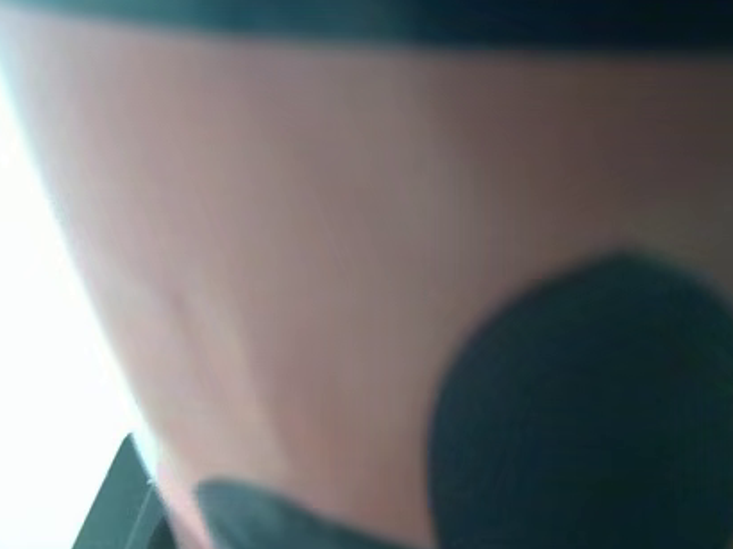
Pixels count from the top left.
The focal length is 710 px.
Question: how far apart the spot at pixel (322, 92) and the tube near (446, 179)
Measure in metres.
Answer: It's about 0.011 metres.

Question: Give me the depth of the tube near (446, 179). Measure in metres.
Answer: The tube near (446, 179) sits about 0.051 metres away.

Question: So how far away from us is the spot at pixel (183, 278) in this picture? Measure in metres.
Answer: Close to 0.064 metres.

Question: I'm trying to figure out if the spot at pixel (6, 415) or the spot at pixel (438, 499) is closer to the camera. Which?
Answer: The nearer one is the spot at pixel (438, 499).

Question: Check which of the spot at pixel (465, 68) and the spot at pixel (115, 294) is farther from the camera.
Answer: It would be the spot at pixel (115, 294).

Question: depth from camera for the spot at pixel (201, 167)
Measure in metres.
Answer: 0.057 metres.

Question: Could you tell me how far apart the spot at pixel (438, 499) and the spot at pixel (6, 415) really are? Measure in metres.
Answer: Looks like 0.128 metres.

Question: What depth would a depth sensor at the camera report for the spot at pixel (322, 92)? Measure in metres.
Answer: Maybe 0.050 metres.

